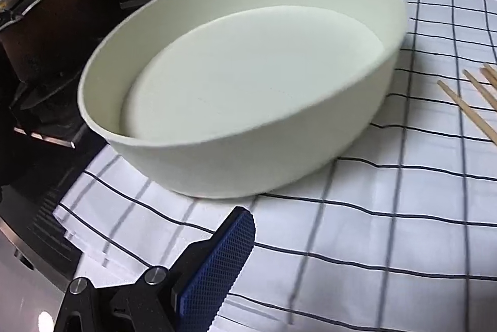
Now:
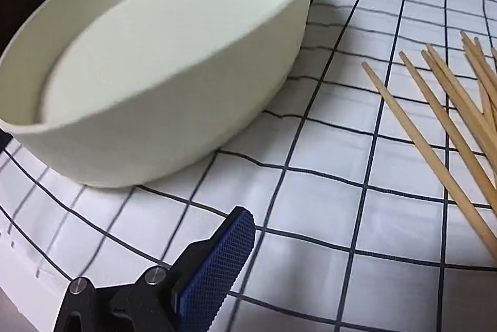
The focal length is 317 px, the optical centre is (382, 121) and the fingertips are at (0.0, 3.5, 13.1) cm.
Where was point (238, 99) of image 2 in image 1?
[355, 120]
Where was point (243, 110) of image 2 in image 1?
[359, 127]
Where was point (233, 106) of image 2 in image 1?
[352, 125]
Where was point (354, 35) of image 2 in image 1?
[423, 58]
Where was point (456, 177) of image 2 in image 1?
out of view
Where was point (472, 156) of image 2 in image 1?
out of view
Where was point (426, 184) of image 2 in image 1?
out of view
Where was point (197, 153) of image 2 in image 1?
[320, 162]
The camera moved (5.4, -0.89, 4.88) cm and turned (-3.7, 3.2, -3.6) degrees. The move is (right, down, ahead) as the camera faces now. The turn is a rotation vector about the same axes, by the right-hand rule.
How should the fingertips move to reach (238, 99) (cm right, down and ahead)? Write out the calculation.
In image 1: (355, 120)
Lens distortion: too large to triangulate
Depth by eye: about 15.4 cm
Right of the camera: about -7.5 cm
Down from the camera: about -1.1 cm
Offset = (right, down, depth) - fingertips = (-7.5, -1.1, 15.4) - (0.0, 3.5, 13.1) = (-7.5, -4.6, 2.3) cm
Between the fingers? no
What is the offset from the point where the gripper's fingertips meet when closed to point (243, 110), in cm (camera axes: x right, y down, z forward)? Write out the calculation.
In image 1: (359, 127)
Lens distortion: too large to triangulate
Depth by eye: about 16.3 cm
Right of the camera: about -7.7 cm
Down from the camera: about -0.6 cm
Offset = (right, down, depth) - fingertips = (-7.7, -0.6, 16.3) - (0.0, 3.5, 13.1) = (-7.7, -4.1, 3.2) cm
Between the fingers? no
